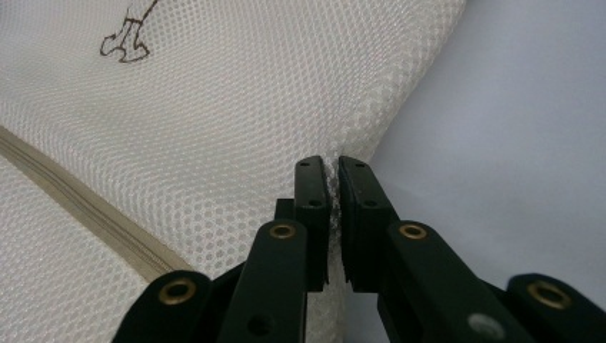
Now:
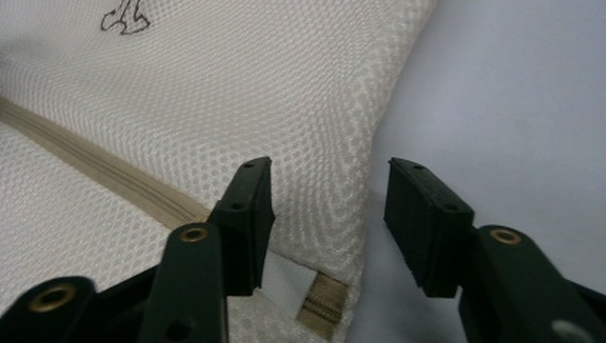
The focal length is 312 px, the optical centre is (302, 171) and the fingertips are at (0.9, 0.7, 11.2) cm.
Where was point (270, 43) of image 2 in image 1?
[269, 85]
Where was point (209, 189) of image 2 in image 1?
[192, 245]
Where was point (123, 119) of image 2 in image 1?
[112, 159]
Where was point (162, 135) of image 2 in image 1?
[148, 181]
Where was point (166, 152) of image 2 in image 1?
[151, 201]
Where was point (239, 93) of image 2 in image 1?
[231, 140]
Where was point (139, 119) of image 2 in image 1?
[128, 161]
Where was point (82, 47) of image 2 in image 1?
[79, 73]
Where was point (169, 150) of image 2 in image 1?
[154, 199]
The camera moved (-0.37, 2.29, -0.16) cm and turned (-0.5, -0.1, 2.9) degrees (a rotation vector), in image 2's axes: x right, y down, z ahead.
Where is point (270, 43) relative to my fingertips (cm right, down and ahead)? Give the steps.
Match in image 1: (269, 85)
Lens distortion: small
Corrected for the turn = (269, 85) rotated by (0.5, 0.1, -2.9) degrees = (265, 84)
Parallax in y = 84 - 43 = 41 px
Pixels from centre = 84 - 171 = -87 px
Depth = (focal length * move down - pixels from centre * move ahead) / parallax = (312 * 2.29 - (-87) * (-0.16)) / 41 = (714.48 - 13.92) / 41 = 700.56 / 41 = 17.1 cm
Right of the camera = (x - centre x) * depth / focal length = (270 - 302) * 17.1 / 312 = -1.8 cm
Down from the camera = (y - centre y) * depth / focal length = (43 - 171) * 17.1 / 312 = -7.0 cm
From the fingertips = (right, down, depth) - fingertips = (-1.8, -7.0, 17.1) - (0.9, 0.7, 11.2) = (-2.7, -7.7, 5.9) cm
Between the fingers? no
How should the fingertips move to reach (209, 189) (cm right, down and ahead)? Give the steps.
Match in image 1: (192, 245)
Lens distortion: small
Corrected for the turn = (192, 245) rotated by (0.5, 0.1, -2.9) degrees = (197, 248)
Parallax in y = 248 - 189 = 59 px
Pixels from centre = 248 - 171 = 77 px
Depth = (focal length * move down - pixels from centre * move ahead) / parallax = (312 * 2.29 - 77 * (-0.16)) / 59 = (714.48 - (-12.32)) / 59 = 726.8 / 59 = 12.3 cm
Right of the camera = (x - centre x) * depth / focal length = (209 - 302) * 12.3 / 312 = -3.7 cm
Down from the camera = (y - centre y) * depth / focal length = (189 - 171) * 12.3 / 312 = 0.7 cm
From the fingertips = (right, down, depth) - fingertips = (-3.7, 0.7, 12.3) - (0.9, 0.7, 11.2) = (-4.6, 0.0, 1.1) cm
Between the fingers? maybe
